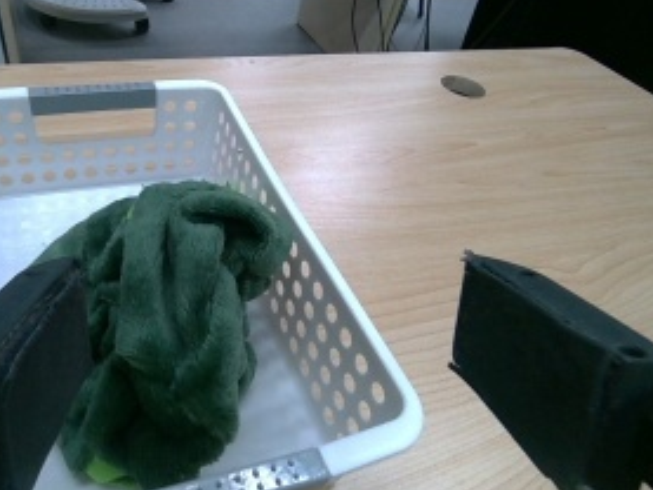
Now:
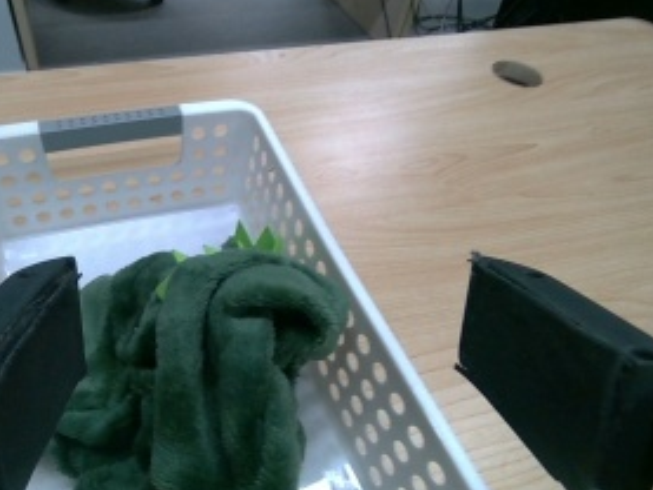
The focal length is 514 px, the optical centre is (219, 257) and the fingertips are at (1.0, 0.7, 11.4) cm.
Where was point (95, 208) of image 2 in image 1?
[75, 173]
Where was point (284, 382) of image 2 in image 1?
[231, 281]
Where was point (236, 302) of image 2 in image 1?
[193, 208]
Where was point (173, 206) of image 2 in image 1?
[146, 176]
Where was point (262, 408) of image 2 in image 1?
[211, 291]
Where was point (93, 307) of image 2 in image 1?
[70, 246]
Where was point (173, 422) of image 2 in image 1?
[135, 301]
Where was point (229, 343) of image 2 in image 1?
[184, 238]
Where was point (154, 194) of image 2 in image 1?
[129, 163]
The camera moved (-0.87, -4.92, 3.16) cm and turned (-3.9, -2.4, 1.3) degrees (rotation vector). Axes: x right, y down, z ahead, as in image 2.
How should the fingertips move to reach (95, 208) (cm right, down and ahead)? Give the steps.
Same point in image 1: (75, 173)
Lens distortion: small
Without the rotation = (75, 173) rotated by (3.9, 2.4, -1.3) degrees = (94, 141)
Disparity in y = 141 − 208 = -67 px
Pixels from centre = 141 − 257 = -116 px
Depth = (focal length × move down − pixels from centre × move ahead) ÷ disparity = (514 × (-4.92) − (-116) × 3.16) ÷ (-67) = (-2528.88 − (-366.56)) ÷ (-67) = -2162.32 ÷ (-67) = 32.3 cm
Right of the camera = (x − centre x) × depth ÷ focal length = (95 − 219) × 32.3 ÷ 514 = -7.8 cm
Down from the camera = (y − centre y) × depth ÷ focal length = (208 − 257) × 32.3 ÷ 514 = -3.1 cm
From the fingertips = (right, down, depth) − fingertips = (-7.8, -3.1, 32.3) − (1.0, 0.7, 11.4) = (-8.8, -3.8, 20.9) cm
Between the fingers? no
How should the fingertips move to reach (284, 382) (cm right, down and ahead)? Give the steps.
Same point in image 1: (231, 281)
Lens distortion: small
Without the rotation = (231, 281) rotated by (3.9, 2.4, -1.3) degrees = (253, 245)
Disparity in y = 245 − 382 = -137 px
Pixels from centre = 245 − 257 = -12 px
Depth = (focal length × move down − pixels from centre × move ahead) ÷ disparity = (514 × (-4.92) − (-12) × 3.16) ÷ (-137) = (-2528.88 − (-37.92)) ÷ (-137) = -2490.96 ÷ (-137) = 18.2 cm
Right of the camera = (x − centre x) × depth ÷ focal length = (284 − 219) × 18.2 ÷ 514 = 2.3 cm
Down from the camera = (y − centre y) × depth ÷ focal length = (382 − 257) × 18.2 ÷ 514 = 4.4 cm
From the fingertips = (right, down, depth) − fingertips = (2.3, 4.4, 18.2) − (1.0, 0.7, 11.4) = (1.3, 3.7, 6.8) cm
Between the fingers? no
